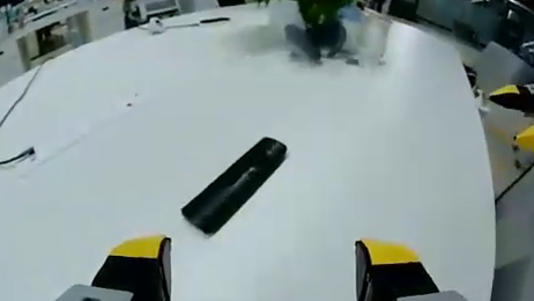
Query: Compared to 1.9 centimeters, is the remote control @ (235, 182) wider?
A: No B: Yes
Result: B
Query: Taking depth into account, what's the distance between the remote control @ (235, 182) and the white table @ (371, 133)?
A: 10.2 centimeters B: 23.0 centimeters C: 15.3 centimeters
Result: B
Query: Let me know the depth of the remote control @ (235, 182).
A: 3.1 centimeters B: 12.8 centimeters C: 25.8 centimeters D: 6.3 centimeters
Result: C
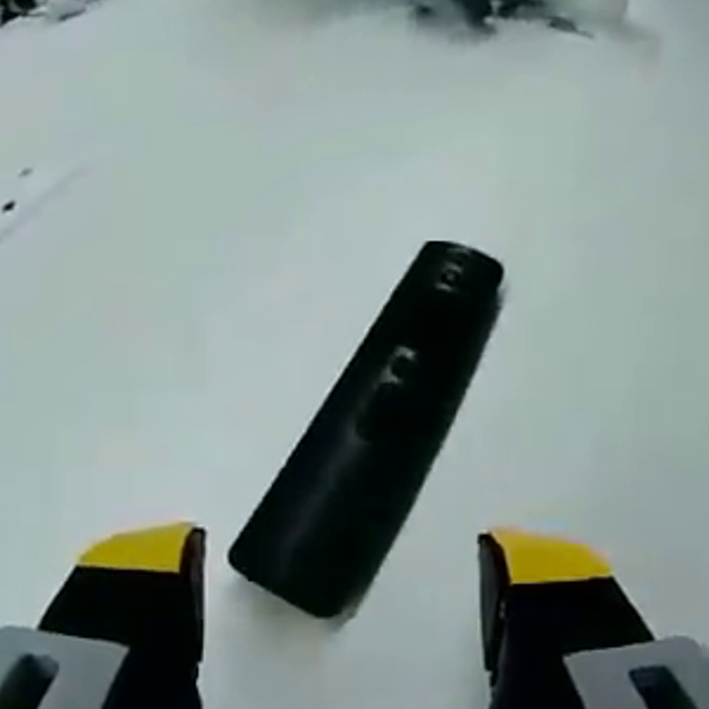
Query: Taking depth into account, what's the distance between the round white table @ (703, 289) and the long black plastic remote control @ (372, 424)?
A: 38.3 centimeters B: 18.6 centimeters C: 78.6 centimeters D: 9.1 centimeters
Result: B
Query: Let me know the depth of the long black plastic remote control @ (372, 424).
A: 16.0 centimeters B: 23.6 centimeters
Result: A
